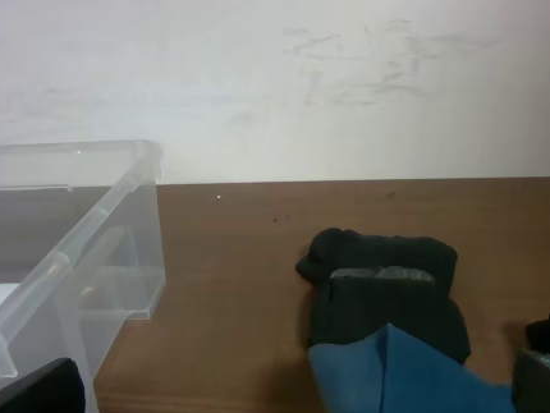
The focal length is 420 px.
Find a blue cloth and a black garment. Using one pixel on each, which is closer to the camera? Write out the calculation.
Blue cloth: at (415, 409), depth ≈ 19.9 cm
Black garment: at (343, 249), depth ≈ 40.3 cm
Depths: 19.9 < 40.3
Answer: blue cloth
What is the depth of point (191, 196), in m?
0.60
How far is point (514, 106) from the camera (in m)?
0.55
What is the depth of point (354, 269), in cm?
37.3
